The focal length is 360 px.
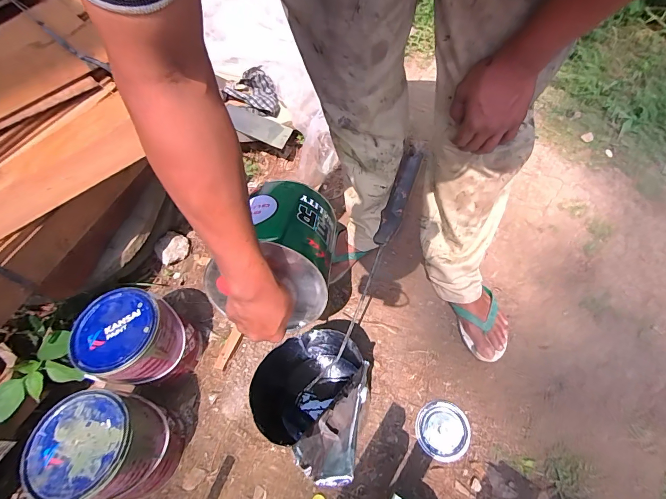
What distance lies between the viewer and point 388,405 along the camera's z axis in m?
0.754

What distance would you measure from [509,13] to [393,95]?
211 millimetres

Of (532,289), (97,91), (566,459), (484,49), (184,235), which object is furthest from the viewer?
(184,235)

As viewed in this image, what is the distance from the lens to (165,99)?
299 mm

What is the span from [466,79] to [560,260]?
604 millimetres

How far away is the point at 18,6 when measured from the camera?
27.10 inches

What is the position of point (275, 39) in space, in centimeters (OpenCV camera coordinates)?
(-18.5, -69.6, 118.0)

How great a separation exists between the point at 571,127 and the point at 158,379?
130.2 centimetres

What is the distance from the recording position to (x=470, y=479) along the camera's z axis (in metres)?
0.670

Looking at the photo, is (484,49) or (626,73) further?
(626,73)

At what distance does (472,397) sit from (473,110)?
573 mm

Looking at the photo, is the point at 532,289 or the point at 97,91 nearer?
the point at 97,91

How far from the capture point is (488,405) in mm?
729

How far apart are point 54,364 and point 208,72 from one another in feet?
2.241

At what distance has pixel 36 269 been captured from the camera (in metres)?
0.651

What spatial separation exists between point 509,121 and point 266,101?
2.528ft

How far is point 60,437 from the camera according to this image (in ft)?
2.012

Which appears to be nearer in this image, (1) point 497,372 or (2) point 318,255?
(2) point 318,255

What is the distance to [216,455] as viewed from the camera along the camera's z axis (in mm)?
755

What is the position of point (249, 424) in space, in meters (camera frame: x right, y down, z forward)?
(-0.170, 0.365, 0.774)

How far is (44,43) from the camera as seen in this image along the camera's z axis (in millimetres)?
698

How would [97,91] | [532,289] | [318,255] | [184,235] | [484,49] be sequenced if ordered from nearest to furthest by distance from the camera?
1. [484,49]
2. [318,255]
3. [97,91]
4. [532,289]
5. [184,235]

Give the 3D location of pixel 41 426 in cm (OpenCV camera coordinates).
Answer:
(-46.7, 28.6, 62.0)
